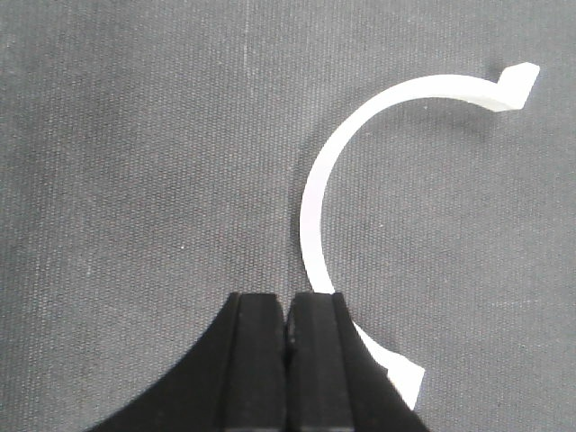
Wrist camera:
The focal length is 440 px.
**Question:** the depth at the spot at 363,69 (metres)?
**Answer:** 0.249

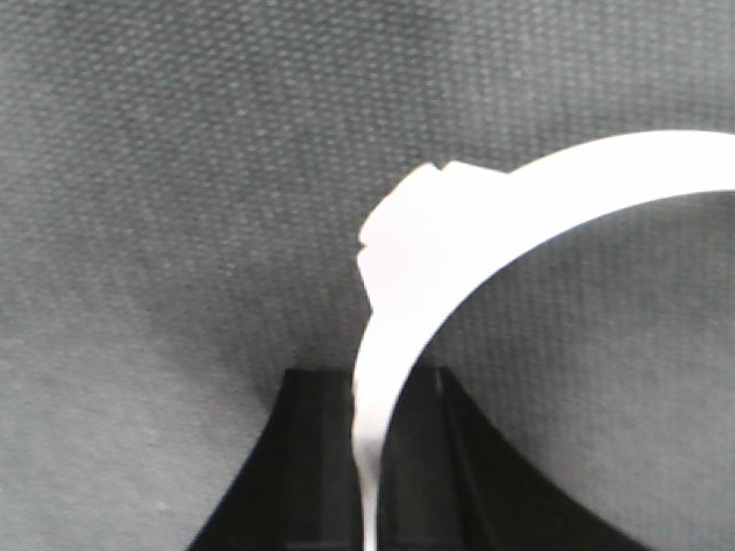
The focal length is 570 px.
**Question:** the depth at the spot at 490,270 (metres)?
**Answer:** 0.092

